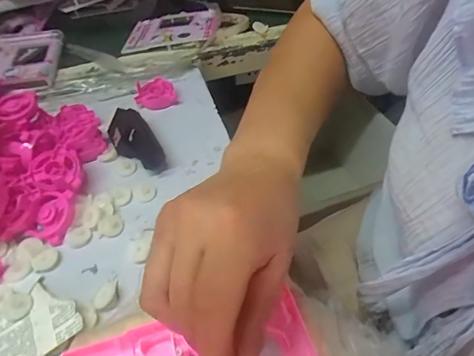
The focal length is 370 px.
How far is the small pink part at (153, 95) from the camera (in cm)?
50.7
